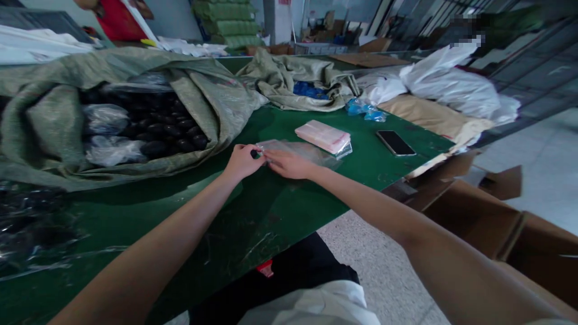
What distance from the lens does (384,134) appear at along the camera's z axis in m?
0.55

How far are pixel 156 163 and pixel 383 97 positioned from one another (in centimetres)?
120.5

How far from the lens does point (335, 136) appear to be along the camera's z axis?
454 millimetres

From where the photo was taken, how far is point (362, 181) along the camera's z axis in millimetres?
398

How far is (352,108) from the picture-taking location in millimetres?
677

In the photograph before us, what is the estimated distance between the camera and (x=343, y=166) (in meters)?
0.43

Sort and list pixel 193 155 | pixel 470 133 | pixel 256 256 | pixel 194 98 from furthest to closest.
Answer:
pixel 470 133, pixel 194 98, pixel 193 155, pixel 256 256

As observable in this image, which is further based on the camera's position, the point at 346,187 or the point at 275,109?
the point at 275,109

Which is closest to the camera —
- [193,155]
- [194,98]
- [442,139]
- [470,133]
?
[193,155]

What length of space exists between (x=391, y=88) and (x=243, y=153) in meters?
1.09

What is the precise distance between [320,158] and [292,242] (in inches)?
11.80

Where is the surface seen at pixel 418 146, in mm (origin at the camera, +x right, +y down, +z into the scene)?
(481, -93, 536)

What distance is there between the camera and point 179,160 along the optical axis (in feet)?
1.11

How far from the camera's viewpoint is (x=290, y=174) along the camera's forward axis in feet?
1.09

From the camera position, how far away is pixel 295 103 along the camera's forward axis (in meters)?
0.62

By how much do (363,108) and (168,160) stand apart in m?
0.78

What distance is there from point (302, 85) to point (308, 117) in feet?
1.05

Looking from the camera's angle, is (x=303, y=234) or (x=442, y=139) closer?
(x=303, y=234)

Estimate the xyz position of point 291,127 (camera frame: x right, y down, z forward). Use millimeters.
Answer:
(-5, -199, 566)

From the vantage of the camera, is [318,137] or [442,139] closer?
[318,137]

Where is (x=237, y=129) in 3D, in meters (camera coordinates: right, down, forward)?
(-0.190, -0.161, 0.480)

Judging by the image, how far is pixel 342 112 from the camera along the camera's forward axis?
2.236 feet

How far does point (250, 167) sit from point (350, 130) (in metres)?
0.47
